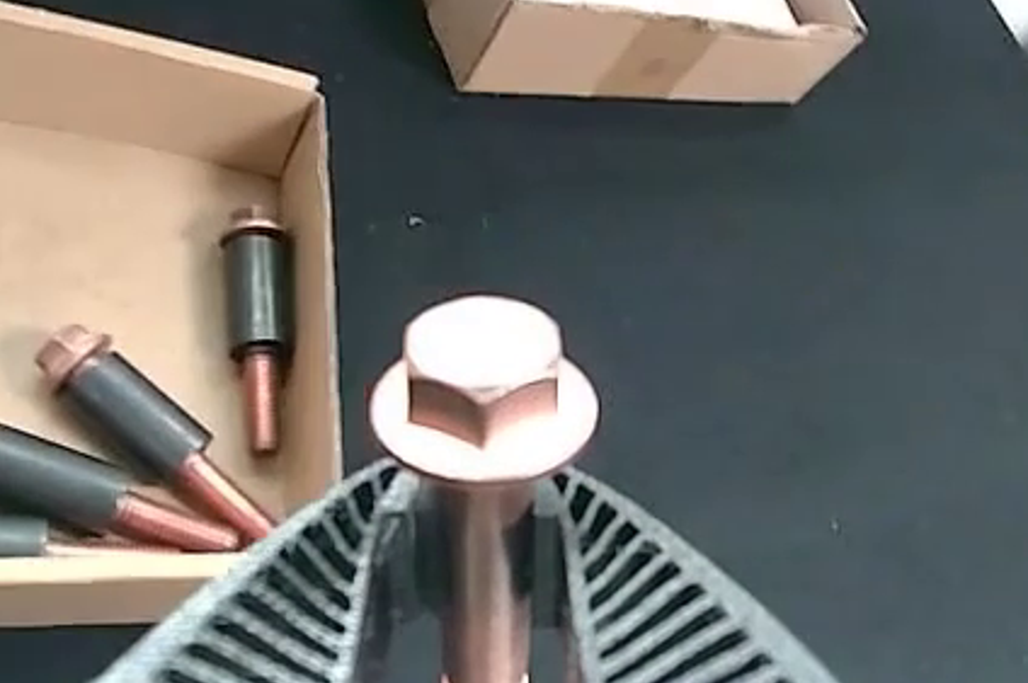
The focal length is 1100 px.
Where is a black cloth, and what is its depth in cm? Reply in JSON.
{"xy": [883, 342], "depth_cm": 47.6}
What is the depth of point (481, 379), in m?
0.108
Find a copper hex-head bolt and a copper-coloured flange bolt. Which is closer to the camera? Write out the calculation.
Copper hex-head bolt: pixel (486, 410), depth ≈ 10.7 cm
Copper-coloured flange bolt: pixel (93, 379), depth ≈ 27.7 cm
Depths: 10.7 < 27.7
Answer: copper hex-head bolt
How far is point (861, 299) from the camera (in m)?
0.483
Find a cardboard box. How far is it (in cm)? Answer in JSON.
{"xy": [507, 44], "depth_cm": 40.1}
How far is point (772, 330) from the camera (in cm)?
44.0
